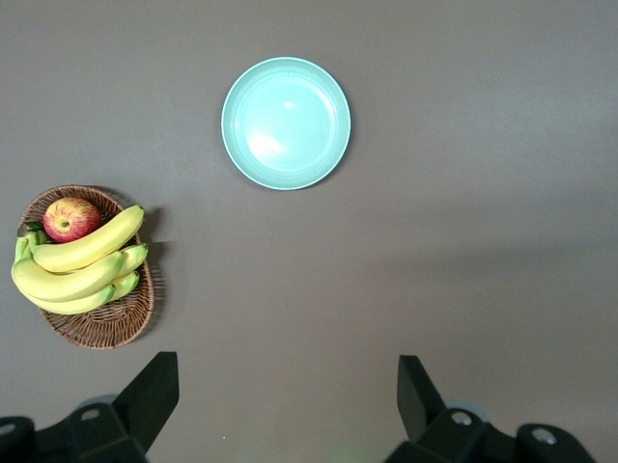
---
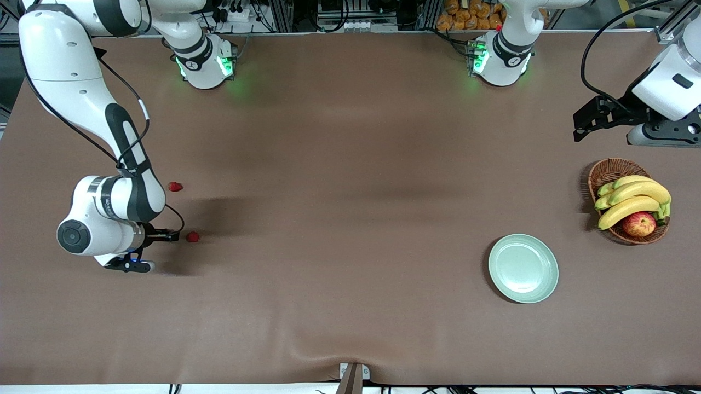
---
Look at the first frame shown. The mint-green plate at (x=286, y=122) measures 199 mm across.
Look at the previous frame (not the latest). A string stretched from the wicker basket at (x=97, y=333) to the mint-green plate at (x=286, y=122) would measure 481 mm.
